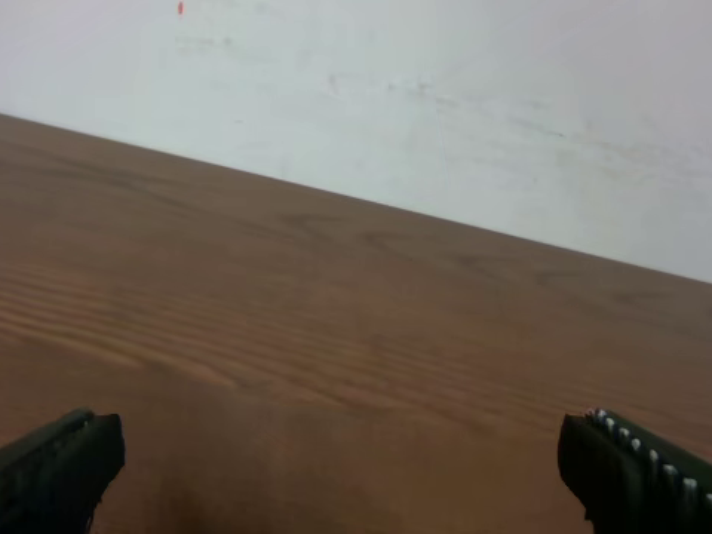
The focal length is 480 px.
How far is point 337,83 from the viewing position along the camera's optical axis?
1.803 feet

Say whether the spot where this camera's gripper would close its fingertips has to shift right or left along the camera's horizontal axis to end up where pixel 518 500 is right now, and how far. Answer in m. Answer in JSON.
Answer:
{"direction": "right", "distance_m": 0.102}

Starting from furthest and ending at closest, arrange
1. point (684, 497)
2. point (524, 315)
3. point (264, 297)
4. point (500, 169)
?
point (500, 169) → point (524, 315) → point (264, 297) → point (684, 497)

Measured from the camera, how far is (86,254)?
38.2 centimetres

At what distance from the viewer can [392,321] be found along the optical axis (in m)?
0.414

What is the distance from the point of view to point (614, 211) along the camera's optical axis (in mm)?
630

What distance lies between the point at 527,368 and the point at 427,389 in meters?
0.104

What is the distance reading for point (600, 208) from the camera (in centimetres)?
62.8

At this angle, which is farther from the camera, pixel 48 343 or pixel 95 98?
pixel 95 98

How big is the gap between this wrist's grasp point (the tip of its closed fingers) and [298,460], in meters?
0.199

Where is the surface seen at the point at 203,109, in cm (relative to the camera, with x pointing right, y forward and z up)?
(-18.0, 56.4, 18.7)

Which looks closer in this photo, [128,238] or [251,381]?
[251,381]

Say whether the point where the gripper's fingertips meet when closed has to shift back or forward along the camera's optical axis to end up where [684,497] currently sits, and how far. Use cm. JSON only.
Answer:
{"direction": "back", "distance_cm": 3.0}

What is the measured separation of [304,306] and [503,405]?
0.172 metres

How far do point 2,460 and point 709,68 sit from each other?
2.285 feet

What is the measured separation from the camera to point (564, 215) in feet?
2.075

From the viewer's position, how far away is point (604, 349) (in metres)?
0.461

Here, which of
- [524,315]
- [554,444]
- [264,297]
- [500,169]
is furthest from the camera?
[500,169]

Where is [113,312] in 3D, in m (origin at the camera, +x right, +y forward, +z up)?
(-0.173, 0.338, -0.032)

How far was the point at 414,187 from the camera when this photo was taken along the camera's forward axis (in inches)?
24.15

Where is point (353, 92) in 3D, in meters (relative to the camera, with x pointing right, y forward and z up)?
(-0.003, 0.555, 0.201)

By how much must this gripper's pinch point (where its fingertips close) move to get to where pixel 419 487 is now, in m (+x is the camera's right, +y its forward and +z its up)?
(0.040, 0.187, -0.095)

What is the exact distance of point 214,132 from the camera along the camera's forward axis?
578 millimetres

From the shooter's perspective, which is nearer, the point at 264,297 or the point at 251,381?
the point at 251,381

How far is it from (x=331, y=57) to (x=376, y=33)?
0.179ft

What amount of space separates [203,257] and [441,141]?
320mm

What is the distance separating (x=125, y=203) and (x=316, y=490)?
339 mm
